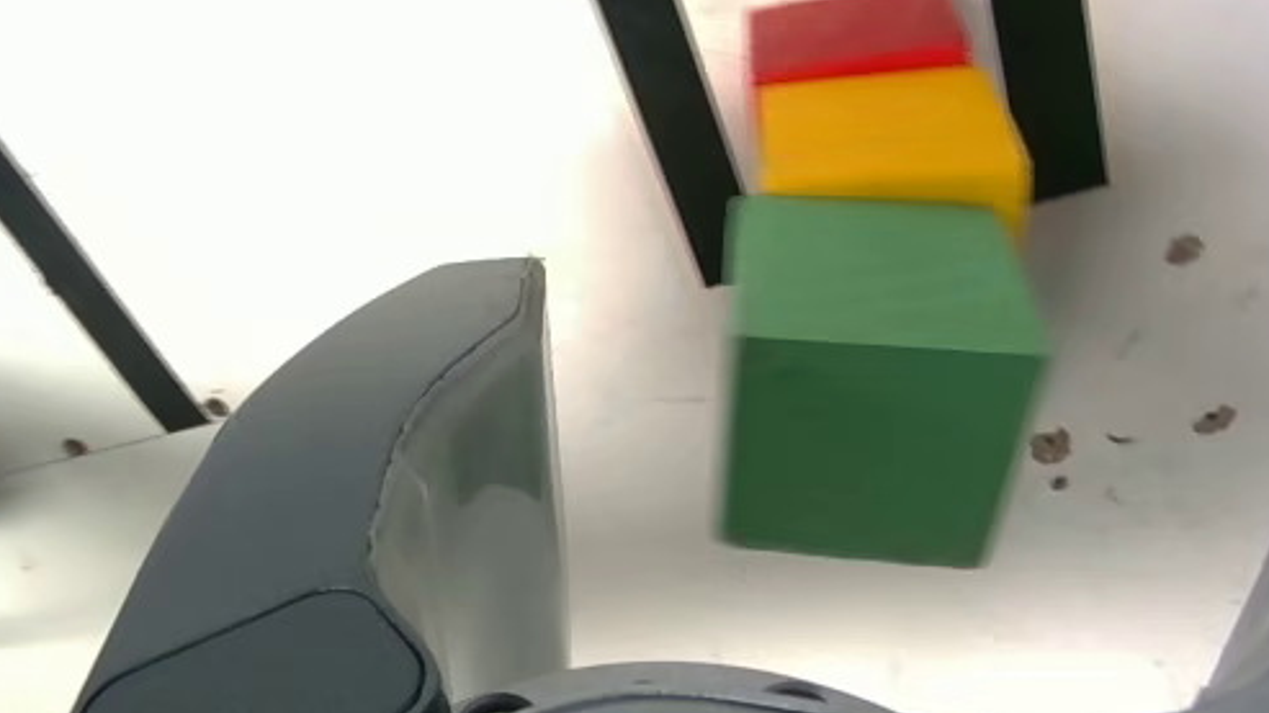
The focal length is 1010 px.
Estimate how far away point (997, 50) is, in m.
0.218
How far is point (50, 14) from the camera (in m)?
0.253
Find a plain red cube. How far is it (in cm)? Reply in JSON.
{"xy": [897, 27], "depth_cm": 19.5}
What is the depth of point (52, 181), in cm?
28.5
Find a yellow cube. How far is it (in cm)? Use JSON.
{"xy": [927, 135], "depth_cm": 16.5}
